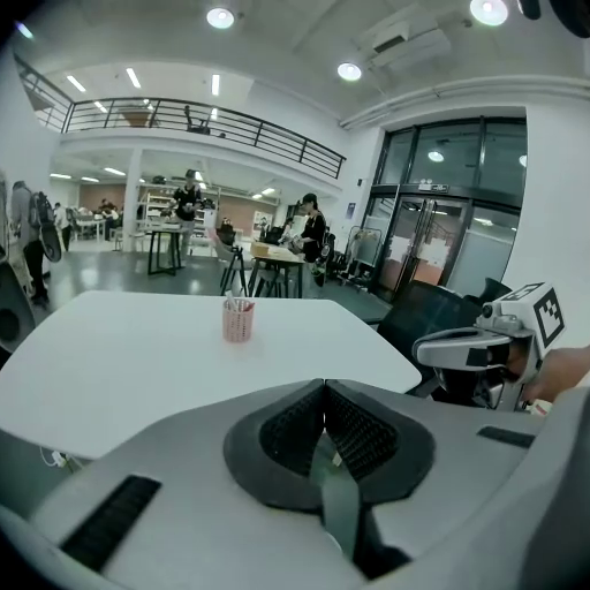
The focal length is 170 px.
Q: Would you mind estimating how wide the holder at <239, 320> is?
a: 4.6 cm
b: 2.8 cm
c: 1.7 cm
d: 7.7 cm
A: d
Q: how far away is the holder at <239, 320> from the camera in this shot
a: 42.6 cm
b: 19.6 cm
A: a
